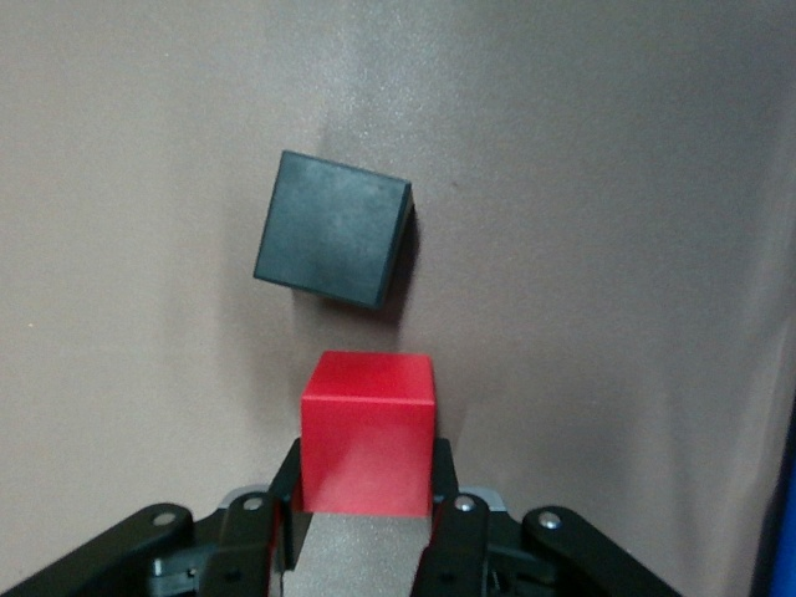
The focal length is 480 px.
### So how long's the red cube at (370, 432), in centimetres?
close to 5.0cm

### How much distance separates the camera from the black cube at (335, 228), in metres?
Roughly 0.131m from the viewpoint.

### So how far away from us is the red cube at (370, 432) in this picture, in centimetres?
Maybe 12.8cm.

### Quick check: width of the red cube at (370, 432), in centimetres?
Around 3.6cm, I'd say.

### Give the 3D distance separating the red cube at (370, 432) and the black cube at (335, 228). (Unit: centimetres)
Around 5.6cm, point to point.

